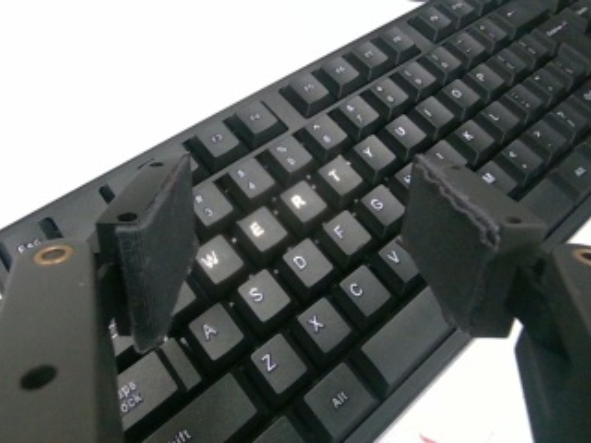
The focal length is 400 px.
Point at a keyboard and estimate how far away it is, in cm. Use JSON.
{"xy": [508, 87], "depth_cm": 19.2}
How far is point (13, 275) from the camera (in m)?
0.069
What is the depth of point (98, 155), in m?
0.173
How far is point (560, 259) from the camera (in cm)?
7.0
